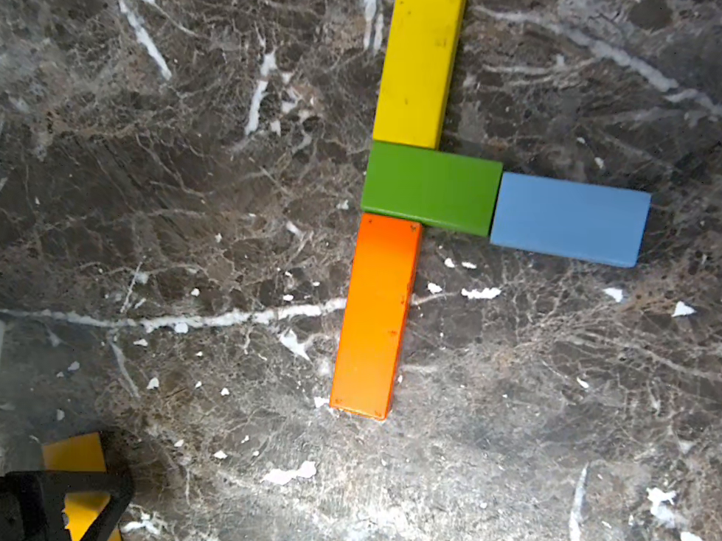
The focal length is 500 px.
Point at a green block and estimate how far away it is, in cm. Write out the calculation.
Pixel: (436, 189)
Endpoints: (366, 174), (496, 200)
Span in the image = √((496 − 366)² + (200 − 174)²) = 133 px
Actual span ≈ 5.9 cm
Depth = focal length × actual span / span in the image = 500 × 5.9 / 133 = 22.2 cm
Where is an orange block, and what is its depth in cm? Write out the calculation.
Pixel: (386, 247)
Endpoints: (346, 311), (404, 322)
Span in the image = √((404 − 346)² + (322 − 311)²) = 59 px
Actual span ≈ 2.8 cm
Depth = focal length × actual span / span in the image = 500 × 2.8 / 59 = 23.7 cm
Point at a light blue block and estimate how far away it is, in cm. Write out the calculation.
Pixel: (568, 219)
Endpoints: (497, 206), (643, 231)
Span in the image = √((643 − 497)² + (231 − 206)²) = 148 px
Actual span ≈ 5.9 cm
Depth = focal length × actual span / span in the image = 500 × 5.9 / 148 = 19.9 cm
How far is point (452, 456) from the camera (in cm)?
24.5
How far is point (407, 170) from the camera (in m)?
0.224
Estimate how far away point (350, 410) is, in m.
0.241
